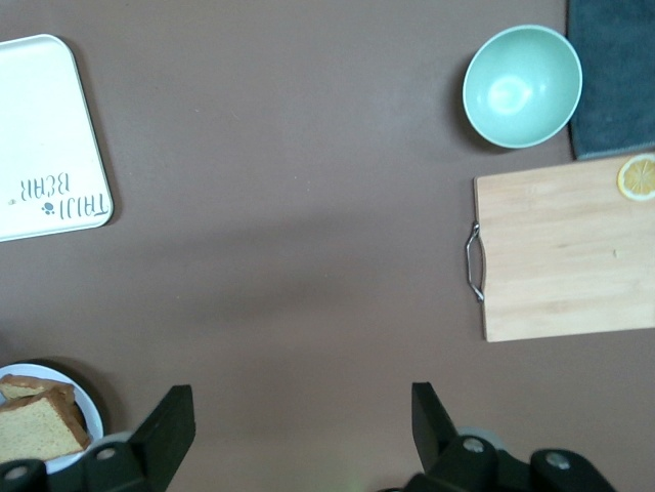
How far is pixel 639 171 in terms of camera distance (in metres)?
0.50

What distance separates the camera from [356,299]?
1.913 ft

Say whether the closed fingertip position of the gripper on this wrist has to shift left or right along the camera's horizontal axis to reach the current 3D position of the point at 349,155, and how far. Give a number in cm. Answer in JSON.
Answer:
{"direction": "right", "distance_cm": 3.8}

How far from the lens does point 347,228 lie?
56.2 centimetres

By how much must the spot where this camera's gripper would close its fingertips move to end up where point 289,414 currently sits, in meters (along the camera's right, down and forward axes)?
(-0.055, 0.208, 0.470)

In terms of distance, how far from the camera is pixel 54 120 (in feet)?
1.86

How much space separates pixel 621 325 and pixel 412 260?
0.30m

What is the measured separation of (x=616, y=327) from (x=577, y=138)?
26.6 cm

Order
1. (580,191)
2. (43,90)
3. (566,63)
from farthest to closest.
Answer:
(43,90) → (580,191) → (566,63)

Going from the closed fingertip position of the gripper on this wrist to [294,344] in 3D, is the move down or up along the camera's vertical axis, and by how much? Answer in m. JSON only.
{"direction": "down", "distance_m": 0.089}

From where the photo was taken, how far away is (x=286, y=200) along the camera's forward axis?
0.56m

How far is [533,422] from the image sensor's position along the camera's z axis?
1.954ft

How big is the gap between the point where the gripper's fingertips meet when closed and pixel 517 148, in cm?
42.5

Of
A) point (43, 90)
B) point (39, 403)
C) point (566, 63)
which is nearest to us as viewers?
point (566, 63)

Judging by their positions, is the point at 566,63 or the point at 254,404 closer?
the point at 566,63

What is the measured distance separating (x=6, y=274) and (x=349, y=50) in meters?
0.63

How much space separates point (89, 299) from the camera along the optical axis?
62.4 cm

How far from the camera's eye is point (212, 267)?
59.3 cm

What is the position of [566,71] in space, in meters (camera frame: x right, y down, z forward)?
(0.275, -0.205, 0.456)

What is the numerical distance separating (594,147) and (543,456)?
527 mm

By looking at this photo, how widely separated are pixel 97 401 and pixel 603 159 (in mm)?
847

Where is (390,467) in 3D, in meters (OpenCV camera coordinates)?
(0.098, 0.357, 0.637)

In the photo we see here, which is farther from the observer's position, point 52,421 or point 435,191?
point 52,421

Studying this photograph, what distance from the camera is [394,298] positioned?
57.8 cm

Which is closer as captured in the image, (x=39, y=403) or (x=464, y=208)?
(x=464, y=208)

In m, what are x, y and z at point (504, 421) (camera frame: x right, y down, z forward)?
(0.266, 0.266, 0.600)

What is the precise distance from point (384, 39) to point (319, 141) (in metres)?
0.15
